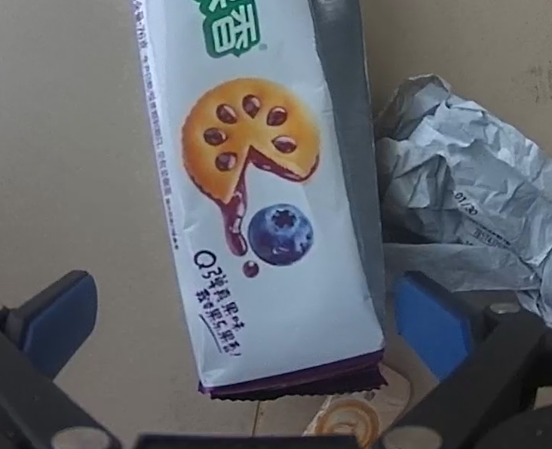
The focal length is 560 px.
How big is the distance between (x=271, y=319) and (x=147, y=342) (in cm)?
6.5

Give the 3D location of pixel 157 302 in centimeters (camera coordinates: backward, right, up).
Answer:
(-19.8, -4.1, -2.8)

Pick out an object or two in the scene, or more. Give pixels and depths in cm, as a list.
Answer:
- wrapper (239, 103): 14.9 cm

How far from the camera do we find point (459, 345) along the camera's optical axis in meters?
0.10

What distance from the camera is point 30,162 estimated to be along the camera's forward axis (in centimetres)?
18.9

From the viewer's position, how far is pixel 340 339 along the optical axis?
0.15 m

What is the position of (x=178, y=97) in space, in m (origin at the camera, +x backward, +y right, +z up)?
(-0.149, -0.026, 0.034)

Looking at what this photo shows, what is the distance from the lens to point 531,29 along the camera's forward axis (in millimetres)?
200

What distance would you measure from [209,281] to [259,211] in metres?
0.02

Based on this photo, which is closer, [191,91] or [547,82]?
[191,91]

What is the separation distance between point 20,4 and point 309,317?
14.4cm

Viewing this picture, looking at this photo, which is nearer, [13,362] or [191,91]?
[13,362]

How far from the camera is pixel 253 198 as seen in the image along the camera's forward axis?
152 millimetres

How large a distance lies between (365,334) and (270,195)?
0.152ft

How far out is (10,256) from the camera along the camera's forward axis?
0.627 feet

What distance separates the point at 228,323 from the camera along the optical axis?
0.15 metres

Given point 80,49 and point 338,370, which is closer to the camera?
point 338,370

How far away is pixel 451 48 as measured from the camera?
19.9 centimetres
